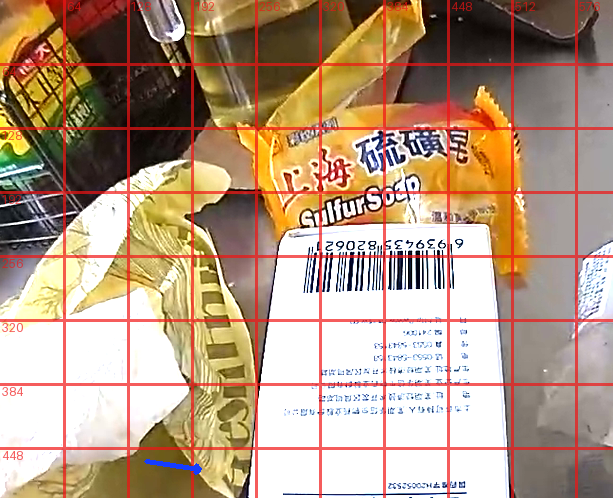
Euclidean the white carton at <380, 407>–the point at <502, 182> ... 123 millimeters
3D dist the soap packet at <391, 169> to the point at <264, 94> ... 94 millimeters
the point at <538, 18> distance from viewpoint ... 294 millimeters
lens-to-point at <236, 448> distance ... 159 millimeters
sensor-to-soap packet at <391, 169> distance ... 190 millimeters
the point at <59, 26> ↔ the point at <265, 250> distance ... 139 millimeters
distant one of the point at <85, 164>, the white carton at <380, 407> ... the point at <85, 164>
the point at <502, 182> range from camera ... 194 millimeters
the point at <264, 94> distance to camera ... 259 millimeters
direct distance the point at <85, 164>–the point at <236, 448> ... 155 millimeters
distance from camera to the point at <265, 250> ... 232 millimeters
